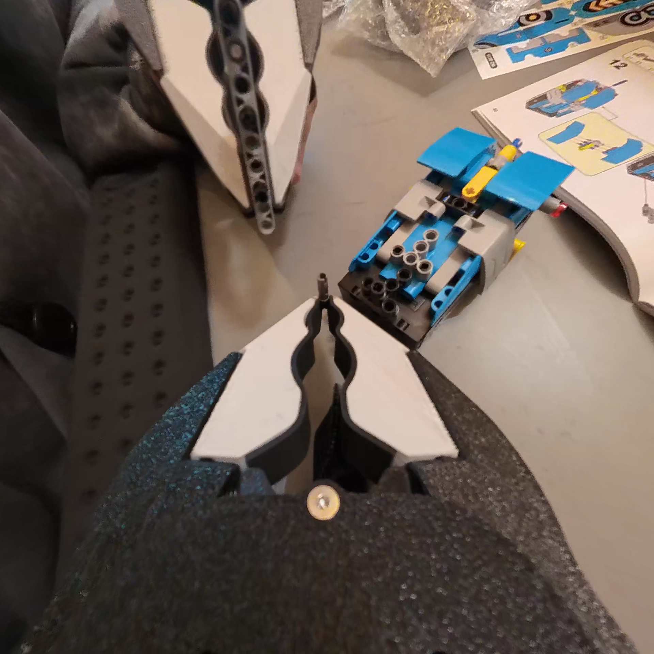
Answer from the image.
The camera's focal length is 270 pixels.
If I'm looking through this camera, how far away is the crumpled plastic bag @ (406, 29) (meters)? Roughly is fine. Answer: Close to 0.23 meters.
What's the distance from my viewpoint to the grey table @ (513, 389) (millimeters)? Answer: 152 millimeters.
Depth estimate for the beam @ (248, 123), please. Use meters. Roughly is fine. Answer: The camera is 0.10 meters from the beam @ (248, 123).
